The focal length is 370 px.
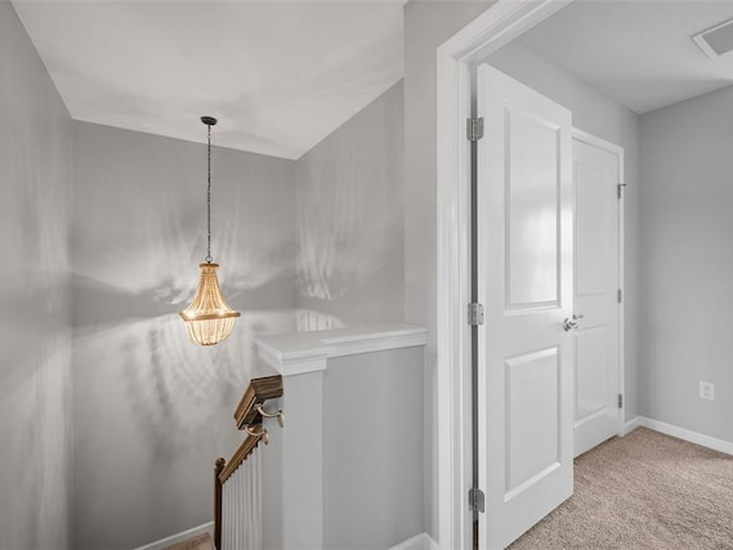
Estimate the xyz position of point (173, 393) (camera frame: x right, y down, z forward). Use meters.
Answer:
(-1.80, 1.10, 3.34)

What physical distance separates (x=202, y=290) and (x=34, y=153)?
1342 millimetres

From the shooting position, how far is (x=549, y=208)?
1811mm

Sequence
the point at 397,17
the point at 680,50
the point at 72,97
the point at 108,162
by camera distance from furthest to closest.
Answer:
the point at 108,162
the point at 72,97
the point at 680,50
the point at 397,17

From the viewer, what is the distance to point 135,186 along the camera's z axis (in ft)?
10.4

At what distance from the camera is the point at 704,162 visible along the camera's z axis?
2630 mm

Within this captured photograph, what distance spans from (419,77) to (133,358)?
3.21 metres

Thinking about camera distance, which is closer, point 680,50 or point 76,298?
point 680,50

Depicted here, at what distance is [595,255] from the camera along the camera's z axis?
258 centimetres

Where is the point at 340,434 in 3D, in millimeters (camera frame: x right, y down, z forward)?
(-103, 620, 1428)

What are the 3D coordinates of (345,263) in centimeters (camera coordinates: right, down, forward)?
(-18, -9, 302)

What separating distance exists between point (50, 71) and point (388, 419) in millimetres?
2889

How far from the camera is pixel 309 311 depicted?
370 centimetres

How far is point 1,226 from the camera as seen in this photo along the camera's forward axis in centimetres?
154

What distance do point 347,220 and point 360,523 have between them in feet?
6.88

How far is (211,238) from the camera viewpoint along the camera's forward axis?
3531 mm

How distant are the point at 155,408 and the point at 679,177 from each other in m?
4.60

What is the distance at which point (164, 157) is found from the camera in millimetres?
3301

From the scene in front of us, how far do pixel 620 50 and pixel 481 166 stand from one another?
56.4 inches

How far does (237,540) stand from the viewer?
1.77 m

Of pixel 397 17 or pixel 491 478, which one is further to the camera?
pixel 397 17

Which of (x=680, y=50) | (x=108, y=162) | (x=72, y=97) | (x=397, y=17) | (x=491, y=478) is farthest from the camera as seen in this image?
(x=108, y=162)

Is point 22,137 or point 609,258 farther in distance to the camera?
point 609,258
